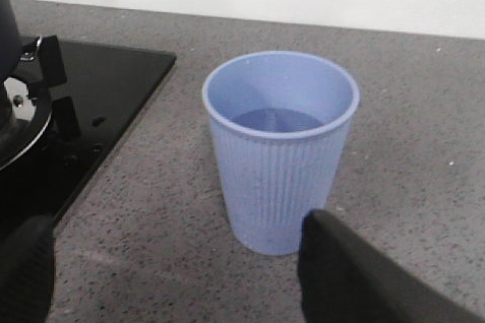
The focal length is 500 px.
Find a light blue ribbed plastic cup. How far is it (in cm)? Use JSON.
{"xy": [296, 99], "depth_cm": 30.8}
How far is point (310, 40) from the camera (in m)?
0.52
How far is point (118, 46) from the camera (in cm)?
53.2
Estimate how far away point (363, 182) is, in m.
0.36
